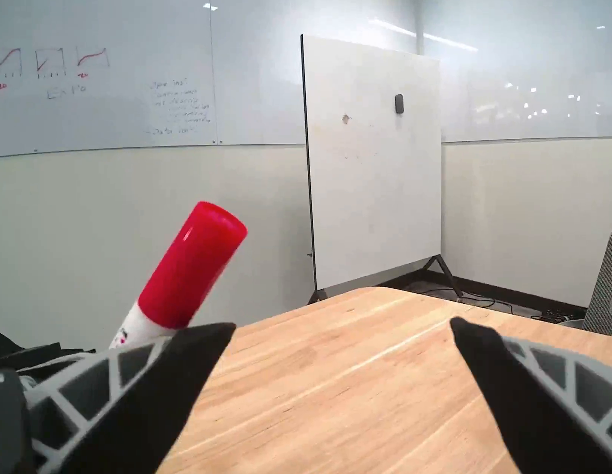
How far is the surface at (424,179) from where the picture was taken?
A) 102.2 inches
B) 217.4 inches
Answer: A
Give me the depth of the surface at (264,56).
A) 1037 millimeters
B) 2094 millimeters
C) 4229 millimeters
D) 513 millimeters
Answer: B
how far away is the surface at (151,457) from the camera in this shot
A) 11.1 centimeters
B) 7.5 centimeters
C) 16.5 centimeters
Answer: B
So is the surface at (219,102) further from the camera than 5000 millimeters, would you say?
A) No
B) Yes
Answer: A
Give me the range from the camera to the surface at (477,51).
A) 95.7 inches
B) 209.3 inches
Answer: A
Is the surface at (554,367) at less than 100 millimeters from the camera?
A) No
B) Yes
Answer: B
